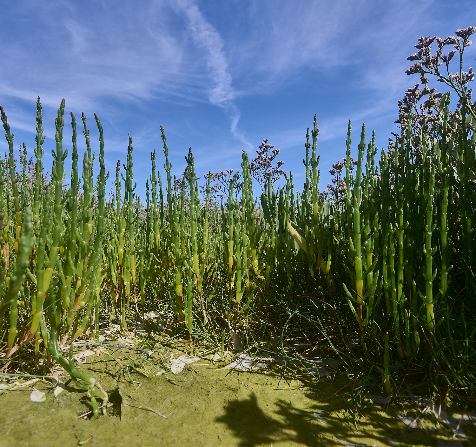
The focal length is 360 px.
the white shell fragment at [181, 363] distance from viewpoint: 328 millimeters.
